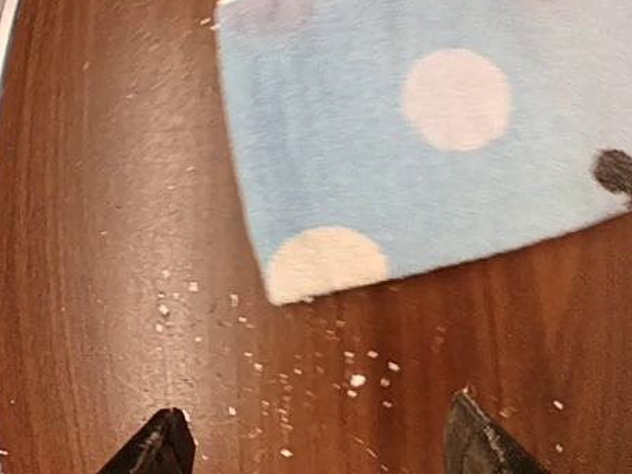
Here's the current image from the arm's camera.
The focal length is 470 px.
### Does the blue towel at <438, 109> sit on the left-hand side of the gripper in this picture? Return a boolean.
False

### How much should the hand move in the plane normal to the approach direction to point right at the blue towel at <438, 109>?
Right: 4.9 centimetres, up: 4.0 centimetres.

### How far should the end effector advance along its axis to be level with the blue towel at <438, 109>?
11.9 centimetres.

